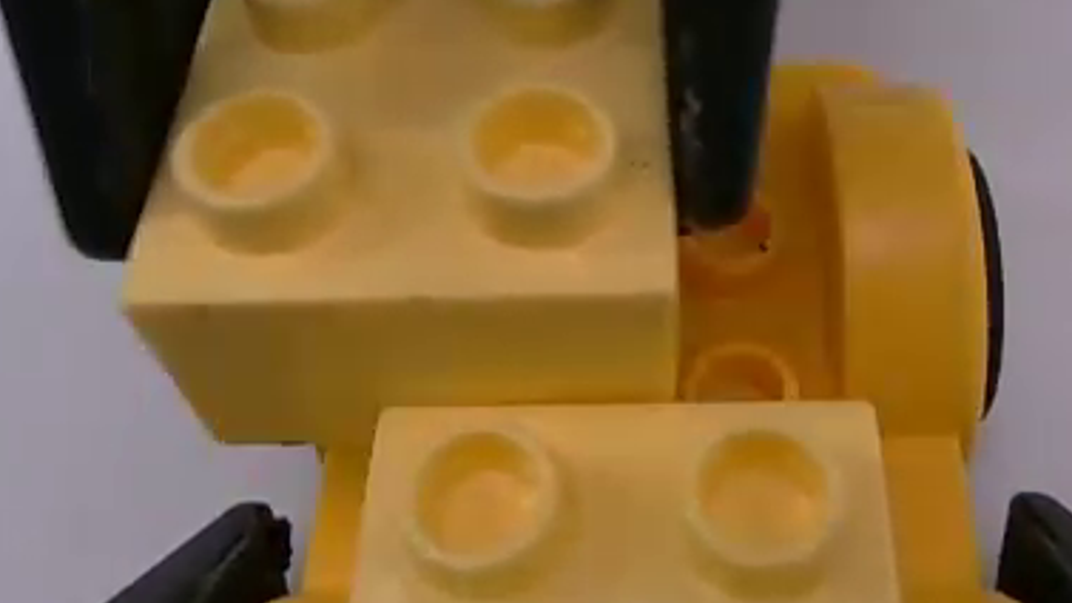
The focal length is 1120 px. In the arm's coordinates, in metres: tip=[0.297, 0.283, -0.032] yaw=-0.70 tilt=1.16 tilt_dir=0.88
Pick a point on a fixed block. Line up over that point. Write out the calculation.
Fixed block: at (618, 601)
Spot straight below the gripper: (645, 567)
Gap right in the picture ≈ 0.000 m
Gap up in the picture ≈ -0.013 m
Picture right, in the arm's axes = (cos(yaw), sin(yaw)) = (cos(-0.70), sin(-0.70)) = (0.765, -0.644)
Picture up, in the arm's axes = (-sin(yaw), cos(yaw)) = (0.644, 0.765)
Move = gap right × picture right + gap up × picture up = 0.000 × (0.765, -0.644) + (-0.013) × (0.644, 0.765) = (-0.008, -0.010) m
Goal = tip + move = (0.297, 0.283) + (-0.008, -0.010) = (0.289, 0.273) m
Length of the move = √((-0.008)² + (-0.010)²) = 0.013 m
Lined up already (within 0.02 m)? 0.013 < 0.02, so yes
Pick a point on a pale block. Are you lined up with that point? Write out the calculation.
Pale block: at (396, 223)
Spot straight below the gripper: (645, 567)
Gap right in the picture ≈ -0.014 m
Gap up in the picture ≈ 0.005 m
Picture right, in the arm's axes = (cos(yaw), sin(yaw)) = (cos(-0.70), sin(-0.70)) = (0.765, -0.644)
Picture up, in the arm's axes = (-sin(yaw), cos(yaw)) = (0.644, 0.765)
Move = gap right × picture right + gap up × picture up = -0.014 × (0.765, -0.644) + 0.005 × (0.644, 0.765) = (-0.007, 0.013) m
Goal = tip + move = (0.297, 0.283) + (-0.007, 0.013) = (0.290, 0.296) m
Length of the move = √((-0.007)² + 0.013²) = 0.015 m
Lined up (within 0.02 m)? 0.015 < 0.02, so yes
